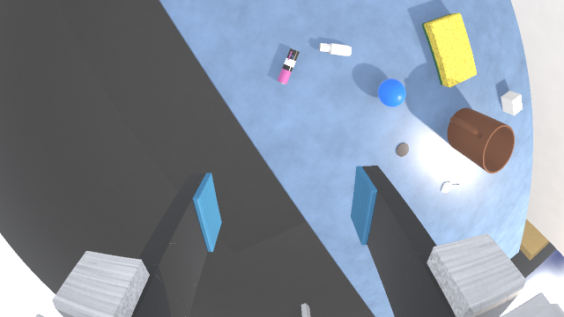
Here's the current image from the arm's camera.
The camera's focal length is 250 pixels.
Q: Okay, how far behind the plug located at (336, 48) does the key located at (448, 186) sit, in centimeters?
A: 11 centimetres.
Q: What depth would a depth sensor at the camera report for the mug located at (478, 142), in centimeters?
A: 30 centimetres.
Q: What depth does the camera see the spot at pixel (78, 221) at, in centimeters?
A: 157 centimetres.
